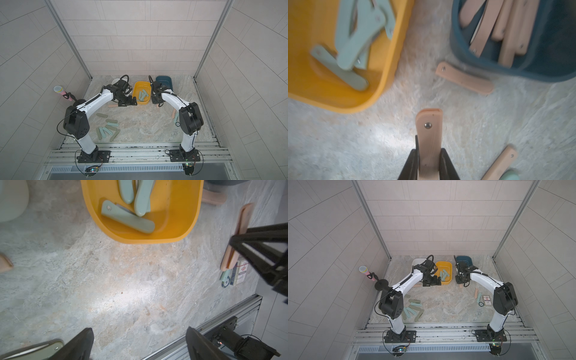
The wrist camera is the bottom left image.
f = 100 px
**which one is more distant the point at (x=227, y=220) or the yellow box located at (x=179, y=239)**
The point at (x=227, y=220).

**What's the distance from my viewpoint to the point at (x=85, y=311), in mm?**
~195 millimetres.

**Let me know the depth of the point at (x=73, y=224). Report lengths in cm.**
~15 centimetres.

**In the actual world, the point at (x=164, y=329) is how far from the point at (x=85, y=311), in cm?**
~22 centimetres.

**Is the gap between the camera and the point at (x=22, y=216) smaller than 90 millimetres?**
No.

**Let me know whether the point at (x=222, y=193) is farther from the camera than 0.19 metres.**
Yes.

